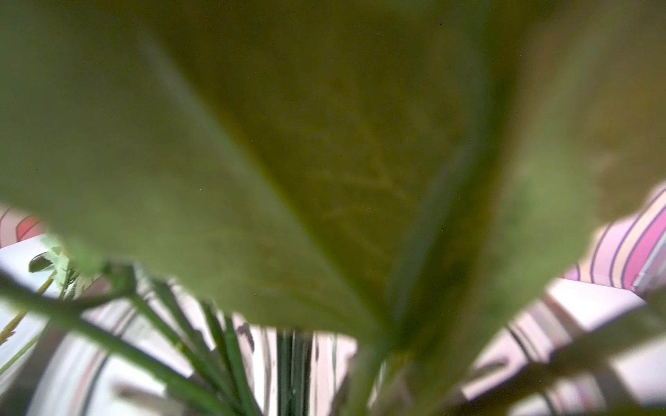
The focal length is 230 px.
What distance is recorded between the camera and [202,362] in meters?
0.081

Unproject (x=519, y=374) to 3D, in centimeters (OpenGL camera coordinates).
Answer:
(8.0, -6.3, -9.3)

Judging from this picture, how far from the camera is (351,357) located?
0.257 ft

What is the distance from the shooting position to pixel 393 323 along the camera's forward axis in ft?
0.248

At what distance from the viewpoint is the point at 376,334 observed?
0.075 meters

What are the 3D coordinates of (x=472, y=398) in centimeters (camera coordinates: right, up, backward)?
(4.5, -5.2, -6.8)

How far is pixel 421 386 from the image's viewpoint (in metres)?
0.065

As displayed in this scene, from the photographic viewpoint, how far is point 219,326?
0.271 ft

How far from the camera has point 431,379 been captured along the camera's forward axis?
0.219 ft

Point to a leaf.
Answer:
[324, 144]

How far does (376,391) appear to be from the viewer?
0.245ft
